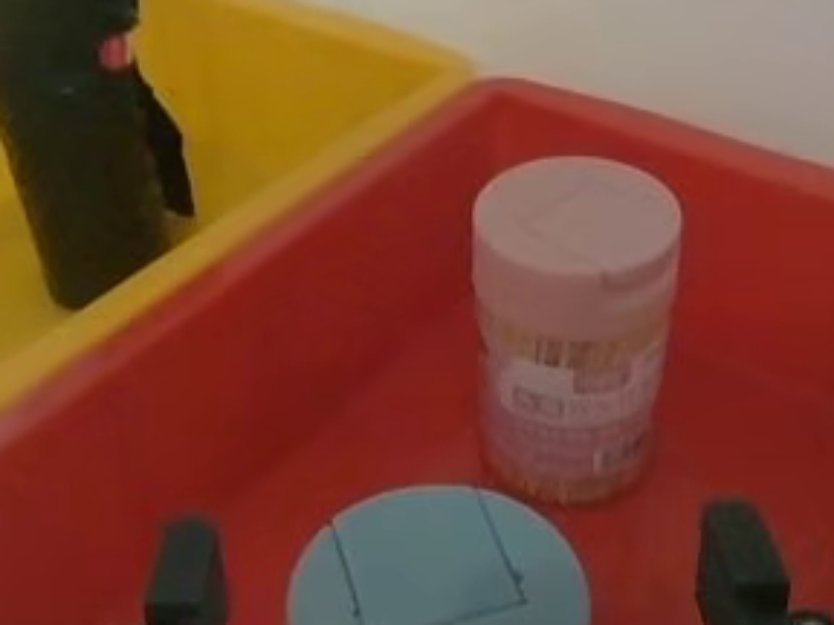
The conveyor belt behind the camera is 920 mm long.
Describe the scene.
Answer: Two plastic bins, one red and one yellow, sit side by side near a pale surface. The red bin holds a container with a pink lid and another with a grey-blue lid, while a dark cylindrical object stands in the yellow bin. Two dark gripper tips show at the bottom edge.
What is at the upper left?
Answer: It is a dark, cylindrical object with a hanging black flap and a small reddish patch.
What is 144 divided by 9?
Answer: It's 16.
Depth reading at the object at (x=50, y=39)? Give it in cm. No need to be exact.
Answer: 31
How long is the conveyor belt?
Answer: The conveyor belt is 920 mm long.
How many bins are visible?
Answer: There are two bins visible.
